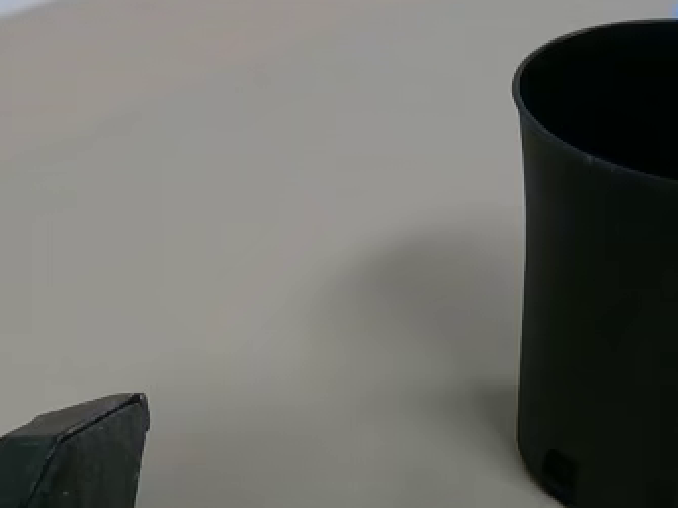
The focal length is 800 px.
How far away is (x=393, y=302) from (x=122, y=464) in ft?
0.55

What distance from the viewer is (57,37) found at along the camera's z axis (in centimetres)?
46.7

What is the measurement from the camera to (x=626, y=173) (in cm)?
13.7

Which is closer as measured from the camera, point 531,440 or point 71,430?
point 71,430

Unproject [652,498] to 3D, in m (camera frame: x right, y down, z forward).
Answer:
(0.073, 0.057, 0.181)

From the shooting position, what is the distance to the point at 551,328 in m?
0.17

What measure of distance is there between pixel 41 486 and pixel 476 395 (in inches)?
6.51

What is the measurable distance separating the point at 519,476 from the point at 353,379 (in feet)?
0.18

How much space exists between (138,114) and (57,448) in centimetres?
32.2

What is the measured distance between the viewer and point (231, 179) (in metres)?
0.33

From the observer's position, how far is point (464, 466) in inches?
7.90

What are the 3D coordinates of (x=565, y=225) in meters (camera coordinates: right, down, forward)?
(0.043, -0.005, 0.153)

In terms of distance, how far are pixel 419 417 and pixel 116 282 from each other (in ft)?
0.39

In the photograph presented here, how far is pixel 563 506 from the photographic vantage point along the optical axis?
0.19 meters

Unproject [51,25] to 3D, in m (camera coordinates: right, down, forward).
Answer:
(-0.170, -0.135, 0.482)

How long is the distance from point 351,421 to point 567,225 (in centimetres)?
8.9

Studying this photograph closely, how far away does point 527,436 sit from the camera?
0.646 ft

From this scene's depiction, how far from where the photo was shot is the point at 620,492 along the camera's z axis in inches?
7.11

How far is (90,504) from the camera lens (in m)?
0.08
